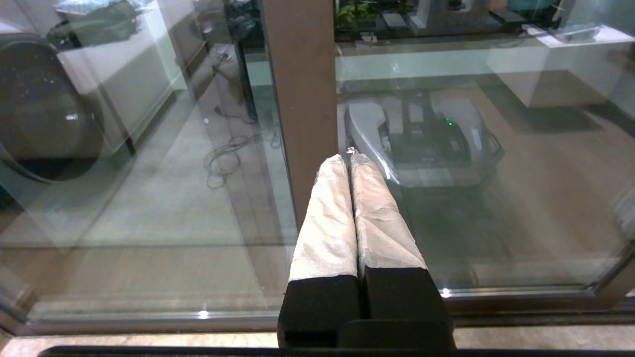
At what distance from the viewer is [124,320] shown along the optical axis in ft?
3.218

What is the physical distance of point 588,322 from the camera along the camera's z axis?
934mm

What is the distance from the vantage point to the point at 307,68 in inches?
14.48

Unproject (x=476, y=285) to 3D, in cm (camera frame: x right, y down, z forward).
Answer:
(45.2, 29.6, 92.3)

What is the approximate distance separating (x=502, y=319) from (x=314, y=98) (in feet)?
3.095

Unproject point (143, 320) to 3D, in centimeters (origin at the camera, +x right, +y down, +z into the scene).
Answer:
(-53.6, 42.2, 97.8)

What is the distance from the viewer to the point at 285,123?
0.422m

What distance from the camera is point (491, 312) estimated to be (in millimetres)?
957

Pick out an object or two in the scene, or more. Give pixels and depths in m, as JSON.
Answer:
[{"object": "floor track", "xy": [497, 319], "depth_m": 0.961}]

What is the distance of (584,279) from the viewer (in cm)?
92.9

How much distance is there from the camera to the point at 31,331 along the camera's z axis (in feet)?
3.388

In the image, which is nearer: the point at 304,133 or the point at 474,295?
the point at 304,133

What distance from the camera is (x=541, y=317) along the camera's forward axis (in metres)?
0.952

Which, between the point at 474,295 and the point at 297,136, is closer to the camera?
the point at 297,136

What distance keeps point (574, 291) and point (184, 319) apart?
115.4cm

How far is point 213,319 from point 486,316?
2.697 ft
